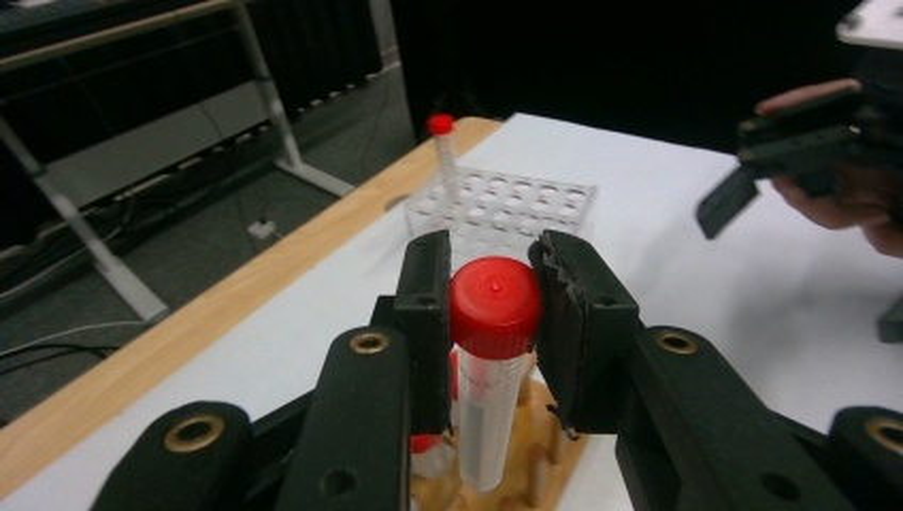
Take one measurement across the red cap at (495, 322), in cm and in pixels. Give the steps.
Real size ≈ 1.9 cm
Edges: (495, 256), (495, 358)
Size in the image = 358 - 256 = 102 px
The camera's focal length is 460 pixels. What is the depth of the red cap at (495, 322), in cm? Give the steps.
Distance = focal length × real size / size in the image = 460 × 1.9 / 102 = 8.6 cm
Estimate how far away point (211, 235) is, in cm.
164.7
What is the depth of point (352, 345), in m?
0.07
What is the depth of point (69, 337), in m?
1.34
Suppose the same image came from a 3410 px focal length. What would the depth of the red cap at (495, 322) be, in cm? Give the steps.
Distance = focal length × real size / size in the image = 3410 × 1.9 / 102 = 63.5 cm
